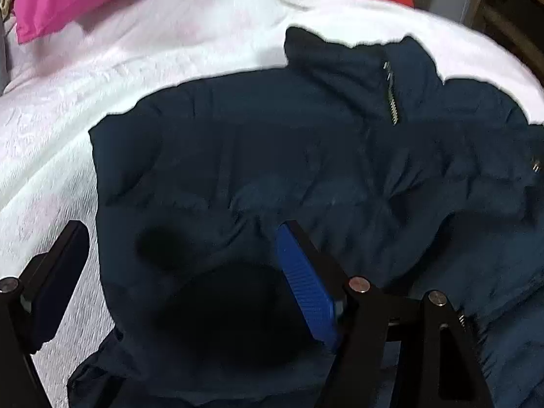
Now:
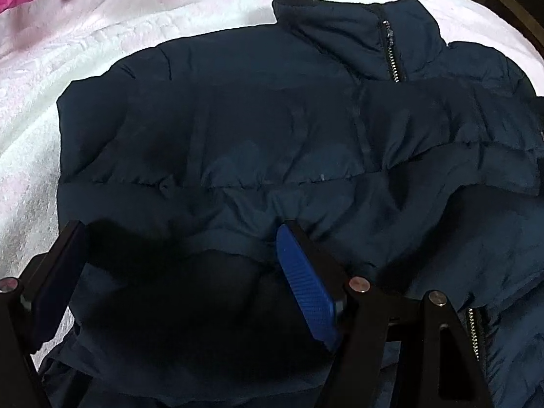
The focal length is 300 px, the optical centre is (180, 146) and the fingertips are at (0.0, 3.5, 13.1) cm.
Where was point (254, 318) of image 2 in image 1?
[273, 322]
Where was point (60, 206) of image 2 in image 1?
[100, 227]
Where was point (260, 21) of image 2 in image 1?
[272, 62]
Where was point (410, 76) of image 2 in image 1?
[408, 114]
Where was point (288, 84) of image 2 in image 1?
[299, 123]
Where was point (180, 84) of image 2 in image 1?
[206, 121]
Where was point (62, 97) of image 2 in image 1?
[95, 129]
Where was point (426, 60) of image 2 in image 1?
[423, 97]
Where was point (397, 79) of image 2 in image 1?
[396, 118]
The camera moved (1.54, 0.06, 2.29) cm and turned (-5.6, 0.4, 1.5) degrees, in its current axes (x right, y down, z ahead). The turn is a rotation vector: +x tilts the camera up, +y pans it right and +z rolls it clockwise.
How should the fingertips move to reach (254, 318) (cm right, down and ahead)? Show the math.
In image 1: (273, 322)
Lens distortion: too large to triangulate
Estimated depth ≈ 9.6 cm
Right of the camera ≈ 2.7 cm
Down from the camera ≈ 6.4 cm
Offset = (right, down, depth) − fingertips = (2.7, 6.4, 9.6) − (0.0, 3.5, 13.1) = (2.7, 2.9, -3.5) cm
Between the fingers? no
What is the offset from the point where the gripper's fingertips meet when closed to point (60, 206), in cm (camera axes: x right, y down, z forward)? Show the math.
In image 1: (100, 227)
Lens distortion: too large to triangulate
Estimated depth ≈ 13.7 cm
Right of the camera ≈ -5.9 cm
Down from the camera ≈ 3.0 cm
Offset = (right, down, depth) − fingertips = (-5.9, 3.0, 13.7) − (0.0, 3.5, 13.1) = (-5.9, -0.5, 0.6) cm
Between the fingers? no
